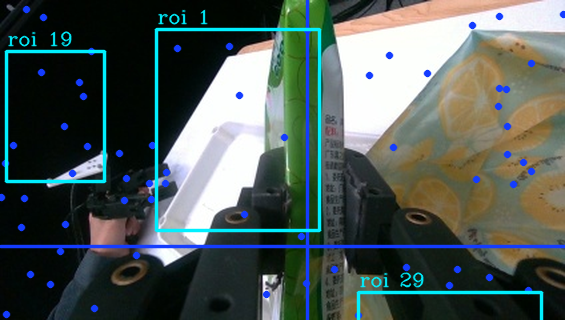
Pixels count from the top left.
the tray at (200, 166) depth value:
46.1cm
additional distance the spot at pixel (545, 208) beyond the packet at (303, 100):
10.7cm
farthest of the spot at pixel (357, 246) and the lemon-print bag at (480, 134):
The lemon-print bag at (480, 134)
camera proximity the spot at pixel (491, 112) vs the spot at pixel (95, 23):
The spot at pixel (491, 112)
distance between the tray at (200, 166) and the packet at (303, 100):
39.9cm
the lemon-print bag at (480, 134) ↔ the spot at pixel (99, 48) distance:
99.0cm
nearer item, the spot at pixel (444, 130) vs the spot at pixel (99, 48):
The spot at pixel (444, 130)
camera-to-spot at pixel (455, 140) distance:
16.7cm
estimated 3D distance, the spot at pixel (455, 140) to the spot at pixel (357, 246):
12.3cm
